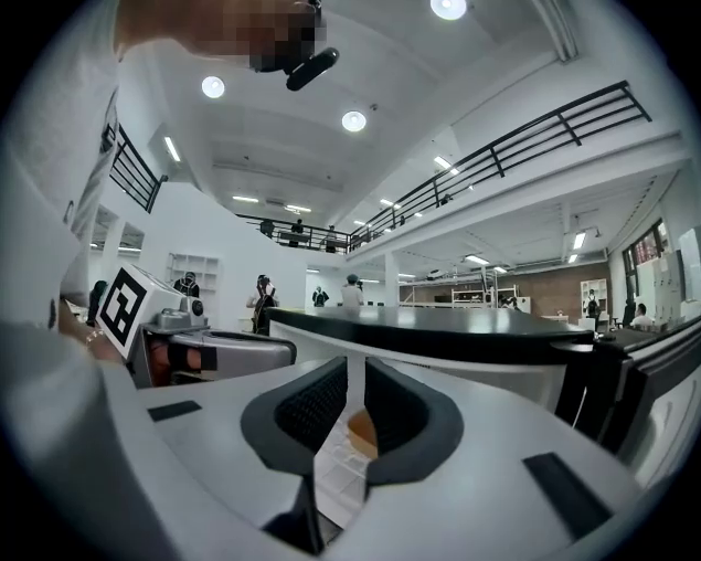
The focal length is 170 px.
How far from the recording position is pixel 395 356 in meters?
0.140

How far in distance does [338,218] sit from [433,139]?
3999mm

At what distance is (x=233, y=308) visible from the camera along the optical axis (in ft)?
10.419

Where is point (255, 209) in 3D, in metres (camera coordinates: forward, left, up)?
(5.631, 3.626, 2.715)

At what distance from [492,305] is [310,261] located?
14.246 ft

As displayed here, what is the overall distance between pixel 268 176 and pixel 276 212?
1.611m

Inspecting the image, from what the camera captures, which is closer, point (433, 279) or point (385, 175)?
point (433, 279)

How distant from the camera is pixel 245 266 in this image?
346.4 cm

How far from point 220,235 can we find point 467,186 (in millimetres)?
4903

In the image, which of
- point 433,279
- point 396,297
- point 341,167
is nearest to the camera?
point 433,279

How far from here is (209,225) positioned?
3032 mm

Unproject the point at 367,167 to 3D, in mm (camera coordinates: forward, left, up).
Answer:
(4193, -465, 3195)

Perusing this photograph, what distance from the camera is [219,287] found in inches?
119.76

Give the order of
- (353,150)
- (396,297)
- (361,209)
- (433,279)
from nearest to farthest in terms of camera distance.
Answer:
(433,279) → (396,297) → (353,150) → (361,209)

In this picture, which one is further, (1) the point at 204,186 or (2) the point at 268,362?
(1) the point at 204,186

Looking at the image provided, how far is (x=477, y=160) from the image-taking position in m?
1.872

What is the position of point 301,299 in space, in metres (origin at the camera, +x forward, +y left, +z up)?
(4.282, 1.271, -0.507)

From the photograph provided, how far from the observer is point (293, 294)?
13.536 feet

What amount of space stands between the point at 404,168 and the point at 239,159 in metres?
4.696

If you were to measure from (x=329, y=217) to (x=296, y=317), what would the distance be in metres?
6.683

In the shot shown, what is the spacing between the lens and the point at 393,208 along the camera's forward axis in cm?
373.0

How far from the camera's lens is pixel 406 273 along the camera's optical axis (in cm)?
378.3

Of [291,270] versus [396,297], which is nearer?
[396,297]
